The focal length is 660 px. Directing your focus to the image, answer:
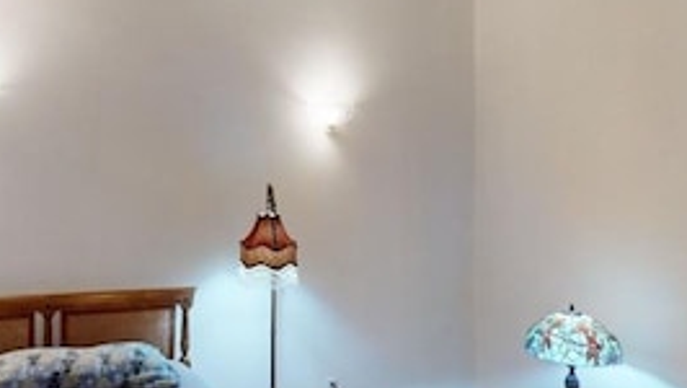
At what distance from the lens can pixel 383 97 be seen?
413cm

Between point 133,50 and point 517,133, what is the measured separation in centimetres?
222

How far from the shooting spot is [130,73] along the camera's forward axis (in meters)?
3.47

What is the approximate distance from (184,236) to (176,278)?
232 mm

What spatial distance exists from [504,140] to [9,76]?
2804 millimetres

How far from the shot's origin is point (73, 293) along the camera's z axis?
320 centimetres

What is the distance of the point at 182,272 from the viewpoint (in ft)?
11.5

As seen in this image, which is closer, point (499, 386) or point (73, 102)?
point (73, 102)

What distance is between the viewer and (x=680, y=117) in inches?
126

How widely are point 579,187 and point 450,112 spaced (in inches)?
38.5

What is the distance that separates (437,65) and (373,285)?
4.60 feet

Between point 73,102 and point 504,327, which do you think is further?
point 504,327

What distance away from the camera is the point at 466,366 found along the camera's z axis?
4.28 meters

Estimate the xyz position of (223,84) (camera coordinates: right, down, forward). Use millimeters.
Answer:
(-697, -603, 3700)

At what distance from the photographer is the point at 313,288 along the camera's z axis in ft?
12.6

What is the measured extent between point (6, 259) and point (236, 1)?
1.89m

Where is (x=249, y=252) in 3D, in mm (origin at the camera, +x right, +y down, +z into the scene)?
(-499, 300, 3316)

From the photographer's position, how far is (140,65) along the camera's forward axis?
3497 millimetres

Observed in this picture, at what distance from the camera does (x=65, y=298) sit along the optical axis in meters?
3.14

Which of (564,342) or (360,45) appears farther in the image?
(360,45)

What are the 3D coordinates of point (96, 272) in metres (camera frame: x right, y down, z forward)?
(-1.31, 0.41, 3.29)
